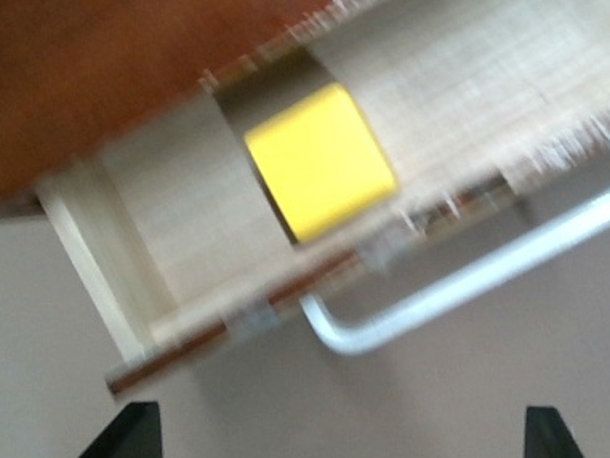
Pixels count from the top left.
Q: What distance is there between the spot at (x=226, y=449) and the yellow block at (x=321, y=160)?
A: 28.7 cm.
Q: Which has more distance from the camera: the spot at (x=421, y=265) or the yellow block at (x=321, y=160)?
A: The spot at (x=421, y=265).
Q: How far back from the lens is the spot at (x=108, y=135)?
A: 24.1 cm.
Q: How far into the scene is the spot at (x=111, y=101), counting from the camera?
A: 24.0 cm.
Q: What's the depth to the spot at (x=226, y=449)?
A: 47.0 cm.
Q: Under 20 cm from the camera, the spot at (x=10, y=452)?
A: No.
